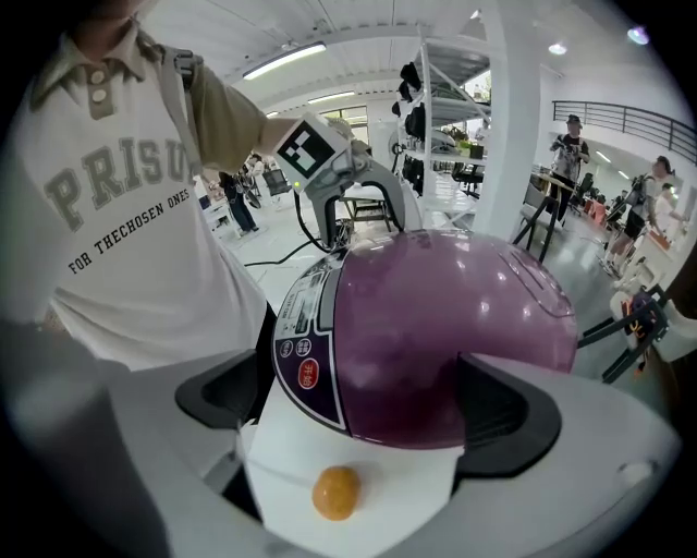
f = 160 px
Q1. I'm trying to figure out if the spot at pixel (399, 411) or the spot at pixel (271, 141) is closer to the camera. Which?
A1. The spot at pixel (399, 411)

Q2. Is the spot at pixel (441, 136) at a shallower depth than the spot at pixel (317, 366)?
A2. No

Q3. At what distance from the camera does the spot at pixel (487, 314) appear? (in cm)
A3. About 10.2 centimetres

Q4. Say the depth of the spot at pixel (298, 135). (in cm)
A4. About 14.2 centimetres

Q5. Depth to the spot at pixel (490, 219), please. (in cm)
A5. About 90.5 centimetres

Q6. Between the spot at pixel (490, 219) and the spot at pixel (441, 136), what's the distance? (in cm)
A6. About 94.9 centimetres

